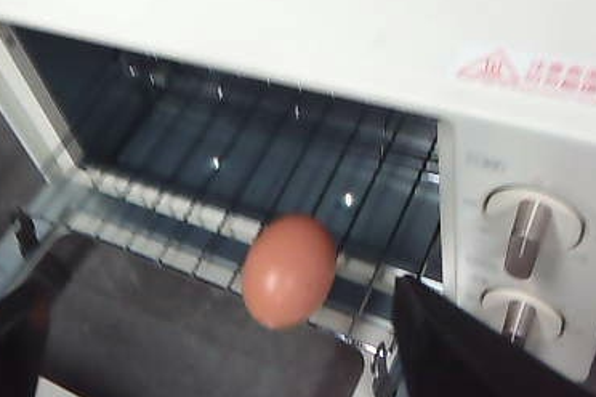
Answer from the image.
### 7 centimeters of clearance, enough for the egg at pixel column 290, row 261? (Y/N)
Y

### Could you check which is nearer to the camera, the oven at pixel column 401, row 32 or the egg at pixel column 290, row 261?
the oven

### I'm wondering how far the oven at pixel column 401, row 32 is from the egg at pixel column 290, row 261. [cm] Round it.
13 centimeters

